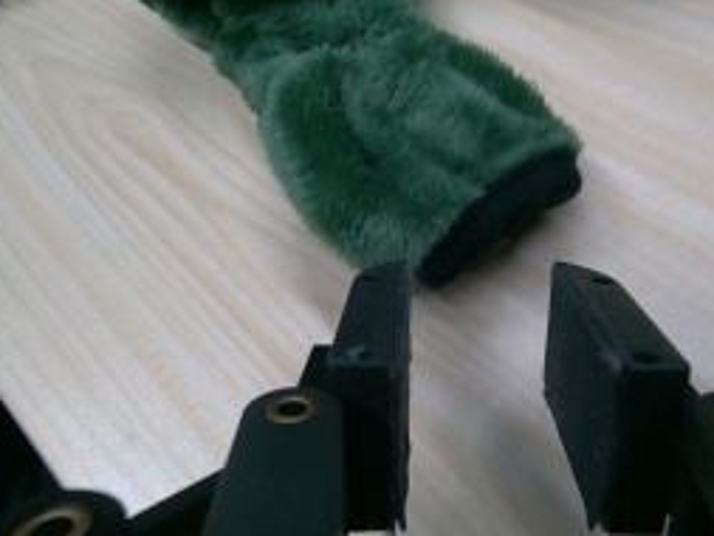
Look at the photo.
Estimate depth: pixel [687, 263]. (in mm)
133 mm.

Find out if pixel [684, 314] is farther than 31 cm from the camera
No.

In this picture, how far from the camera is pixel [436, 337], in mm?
139 mm.

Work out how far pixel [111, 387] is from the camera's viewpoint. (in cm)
15.2 cm.

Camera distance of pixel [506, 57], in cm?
18.0 cm.

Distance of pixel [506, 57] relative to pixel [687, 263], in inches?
3.3 in.

